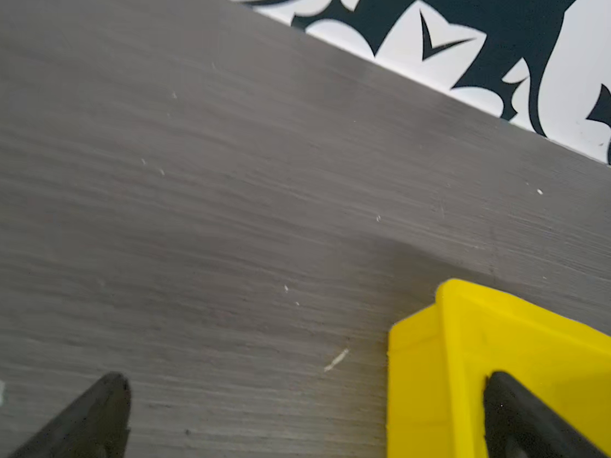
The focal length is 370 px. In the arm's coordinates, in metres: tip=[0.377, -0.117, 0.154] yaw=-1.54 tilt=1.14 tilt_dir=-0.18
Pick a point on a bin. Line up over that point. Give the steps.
Bin: at (429, 385)
Spot straight below the gripper: (192, 441)
Error right in the image ≈ 0.121 m
Error up in the image ≈ 0.023 m
Image right, in the arm's axes = (cos(yaw), sin(yaw)) = (cos(-1.54), sin(-1.54)) = (0.031, -1.000)
Image up, in the arm's axes = (-sin(yaw), cos(yaw)) = (1.000, 0.031)
Move = error right × image right + error up × image up = 0.121 × (0.031, -1.000) + 0.023 × (1.000, 0.031) = (0.027, -0.120) m
Target = tip + move = (0.377, -0.117) + (0.027, -0.120) = (0.404, -0.237) m
Distance to move = √(0.027² + (-0.120)²) = 0.123 m
Lined up before the move (within 0.02 m)? 0.123 ≥ 0.02, so no
